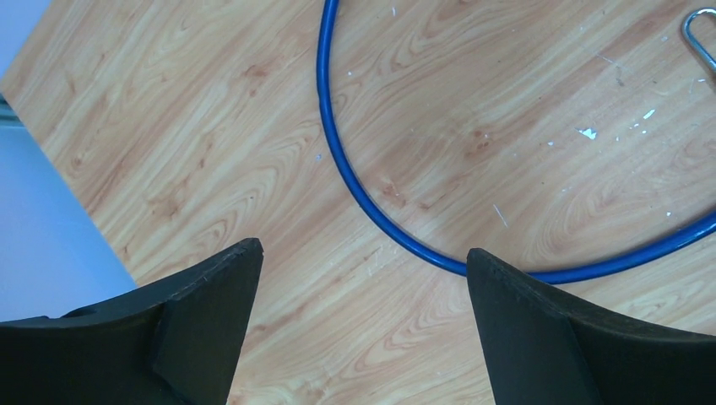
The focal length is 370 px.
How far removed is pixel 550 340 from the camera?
0.080 m

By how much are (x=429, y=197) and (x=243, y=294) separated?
231 millimetres

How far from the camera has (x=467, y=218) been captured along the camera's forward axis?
0.324 meters

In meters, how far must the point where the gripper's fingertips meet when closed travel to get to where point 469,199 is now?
0.197

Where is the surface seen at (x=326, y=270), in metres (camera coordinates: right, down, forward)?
(-0.038, 0.065, 0.369)

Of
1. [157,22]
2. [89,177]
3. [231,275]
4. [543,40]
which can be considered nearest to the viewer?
[231,275]

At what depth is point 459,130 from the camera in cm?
31.5

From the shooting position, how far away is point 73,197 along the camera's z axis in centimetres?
46.0

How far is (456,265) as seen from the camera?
325 millimetres

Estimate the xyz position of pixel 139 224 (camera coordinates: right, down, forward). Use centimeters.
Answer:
(-26.5, 2.1, 42.7)

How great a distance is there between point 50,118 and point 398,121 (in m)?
0.434

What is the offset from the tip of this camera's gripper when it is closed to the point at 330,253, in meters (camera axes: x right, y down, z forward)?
(-0.033, 0.029, 0.216)

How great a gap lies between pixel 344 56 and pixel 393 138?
89 millimetres

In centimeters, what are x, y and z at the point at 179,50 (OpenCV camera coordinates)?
(-19.5, -16.5, 38.1)

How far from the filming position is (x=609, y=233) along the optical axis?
294 mm

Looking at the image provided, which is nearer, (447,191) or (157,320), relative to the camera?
(157,320)

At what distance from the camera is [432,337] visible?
0.348 m

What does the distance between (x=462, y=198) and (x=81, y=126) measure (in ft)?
1.468

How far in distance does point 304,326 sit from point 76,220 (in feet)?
1.066

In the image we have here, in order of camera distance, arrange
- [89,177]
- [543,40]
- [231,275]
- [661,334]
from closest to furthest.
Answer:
[661,334] < [231,275] < [543,40] < [89,177]

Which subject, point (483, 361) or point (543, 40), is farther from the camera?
point (483, 361)

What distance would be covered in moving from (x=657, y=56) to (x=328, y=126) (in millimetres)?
264

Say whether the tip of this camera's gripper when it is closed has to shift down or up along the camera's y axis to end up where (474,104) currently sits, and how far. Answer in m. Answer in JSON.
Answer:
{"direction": "up", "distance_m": 0.105}

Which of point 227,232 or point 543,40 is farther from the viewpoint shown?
point 227,232

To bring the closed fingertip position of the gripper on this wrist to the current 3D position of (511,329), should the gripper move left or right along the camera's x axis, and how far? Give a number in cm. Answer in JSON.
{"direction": "right", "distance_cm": 4.1}

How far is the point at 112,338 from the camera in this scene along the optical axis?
0.062 metres

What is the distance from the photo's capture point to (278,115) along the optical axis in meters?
0.360
